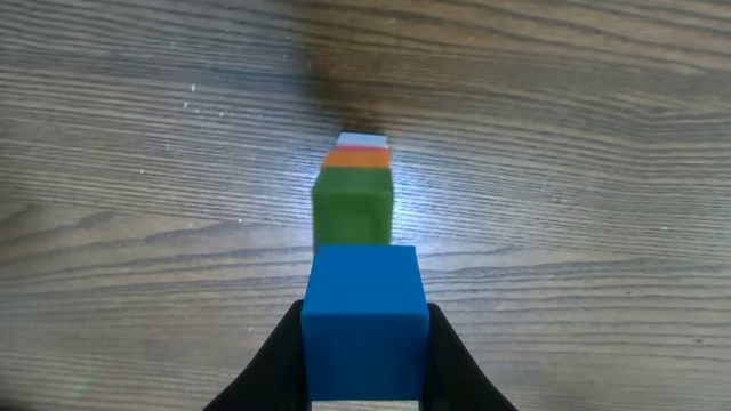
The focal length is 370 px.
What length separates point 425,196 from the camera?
22.5cm

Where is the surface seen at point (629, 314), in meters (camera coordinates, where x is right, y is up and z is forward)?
(0.179, -0.071, 0.251)

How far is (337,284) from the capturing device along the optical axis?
0.281ft

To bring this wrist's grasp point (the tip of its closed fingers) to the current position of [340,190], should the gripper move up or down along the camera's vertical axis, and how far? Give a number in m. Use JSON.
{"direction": "up", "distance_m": 0.035}

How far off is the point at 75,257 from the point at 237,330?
0.384ft

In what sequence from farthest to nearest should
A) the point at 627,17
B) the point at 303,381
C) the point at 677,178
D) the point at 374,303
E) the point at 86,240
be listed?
the point at 86,240, the point at 677,178, the point at 627,17, the point at 374,303, the point at 303,381

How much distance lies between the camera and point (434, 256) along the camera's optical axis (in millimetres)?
239

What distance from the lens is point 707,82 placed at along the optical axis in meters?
0.198

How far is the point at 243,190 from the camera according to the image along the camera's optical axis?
0.227 m

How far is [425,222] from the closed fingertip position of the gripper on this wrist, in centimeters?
14.0

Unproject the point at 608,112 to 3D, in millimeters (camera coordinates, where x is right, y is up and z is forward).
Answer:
(134, 54, 204)

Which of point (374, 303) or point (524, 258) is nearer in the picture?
point (374, 303)

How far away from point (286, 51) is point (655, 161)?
8.56 inches

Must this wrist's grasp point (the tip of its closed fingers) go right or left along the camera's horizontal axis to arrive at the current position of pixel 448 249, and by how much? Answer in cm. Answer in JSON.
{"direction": "right", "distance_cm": 5.2}

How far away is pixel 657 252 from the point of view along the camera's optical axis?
234 mm

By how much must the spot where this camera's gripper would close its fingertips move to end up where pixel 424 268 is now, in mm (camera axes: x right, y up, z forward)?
(38, -10, 145)

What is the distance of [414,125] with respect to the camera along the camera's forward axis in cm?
20.9

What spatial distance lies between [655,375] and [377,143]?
0.879 ft

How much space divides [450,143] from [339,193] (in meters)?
0.116

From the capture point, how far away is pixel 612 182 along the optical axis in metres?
0.218

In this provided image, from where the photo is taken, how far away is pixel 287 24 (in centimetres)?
19.3

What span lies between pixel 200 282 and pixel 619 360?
0.300 m

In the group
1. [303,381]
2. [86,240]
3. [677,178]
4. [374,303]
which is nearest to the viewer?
[303,381]

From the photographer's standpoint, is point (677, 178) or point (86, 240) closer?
point (677, 178)

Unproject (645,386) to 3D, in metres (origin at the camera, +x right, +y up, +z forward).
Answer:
(0.207, -0.131, 0.274)

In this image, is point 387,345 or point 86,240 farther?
point 86,240

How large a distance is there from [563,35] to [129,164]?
0.834ft
